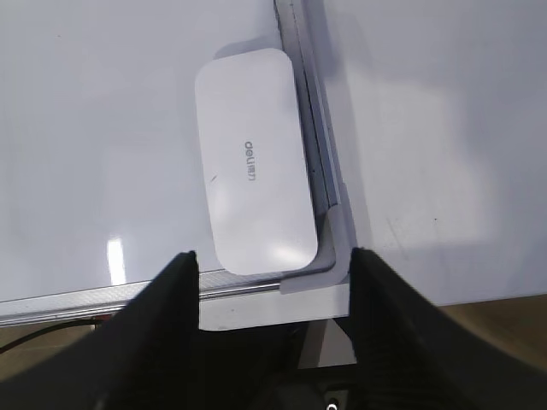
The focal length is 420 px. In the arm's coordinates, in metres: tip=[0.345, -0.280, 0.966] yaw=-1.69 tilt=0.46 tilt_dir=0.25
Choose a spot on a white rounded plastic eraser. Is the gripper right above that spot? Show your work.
White rounded plastic eraser: pixel (255, 174)
Spot straight below the gripper: (303, 234)
Gap right in the picture: about -0.027 m
Gap up in the picture: about 0.034 m
Picture right, in the arm's axes = (cos(yaw), sin(yaw)) = (cos(-1.69), sin(-1.69)) = (-0.119, -0.993)
Picture up, in the arm's axes = (-sin(yaw), cos(yaw)) = (0.993, -0.119)
Move = gap right * picture right + gap up * picture up = -0.027 * (-0.119, -0.993) + 0.034 * (0.993, -0.119) = (0.037, 0.023) m
Goal = tip + move = (0.345, -0.280) + (0.037, 0.023) = (0.382, -0.257) m
Length of the move = sqrt(0.037^2 + 0.023^2) = 0.044 m
Lined up (within 0.02 m)? 0.044 >= 0.02, so no
